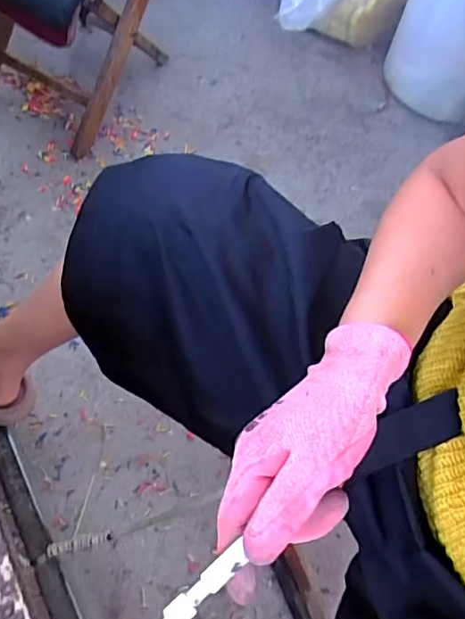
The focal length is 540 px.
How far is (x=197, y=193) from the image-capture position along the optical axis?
492mm

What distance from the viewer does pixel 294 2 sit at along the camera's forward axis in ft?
4.26

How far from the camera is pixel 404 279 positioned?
367mm

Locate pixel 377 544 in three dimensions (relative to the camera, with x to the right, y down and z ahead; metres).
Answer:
(0.113, 0.184, 0.448)

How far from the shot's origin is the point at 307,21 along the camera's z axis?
1.33m

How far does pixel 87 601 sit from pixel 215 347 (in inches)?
19.88

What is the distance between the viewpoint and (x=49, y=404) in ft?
2.99

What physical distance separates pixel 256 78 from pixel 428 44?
1.294ft

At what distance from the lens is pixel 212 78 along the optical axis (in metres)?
1.30

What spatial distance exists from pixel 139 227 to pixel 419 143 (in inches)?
39.57

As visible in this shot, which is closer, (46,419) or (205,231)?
(205,231)

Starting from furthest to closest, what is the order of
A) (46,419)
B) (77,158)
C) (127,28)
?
(77,158) → (127,28) → (46,419)

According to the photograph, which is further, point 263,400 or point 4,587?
point 263,400

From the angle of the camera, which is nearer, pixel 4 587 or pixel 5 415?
pixel 4 587

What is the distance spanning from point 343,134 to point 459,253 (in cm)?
99.2

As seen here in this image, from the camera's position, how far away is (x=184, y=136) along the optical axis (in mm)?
1234

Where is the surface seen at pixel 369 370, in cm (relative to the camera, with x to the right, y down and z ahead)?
(7.7, 3.4, 31.7)

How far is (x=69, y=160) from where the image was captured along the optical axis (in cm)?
112.7

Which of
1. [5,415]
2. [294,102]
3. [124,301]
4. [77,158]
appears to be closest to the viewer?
[124,301]

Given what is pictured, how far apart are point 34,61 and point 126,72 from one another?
0.29 m

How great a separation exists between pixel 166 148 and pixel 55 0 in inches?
16.54

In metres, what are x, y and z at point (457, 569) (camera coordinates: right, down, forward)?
(0.154, 0.179, 0.399)

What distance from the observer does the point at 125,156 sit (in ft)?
3.78
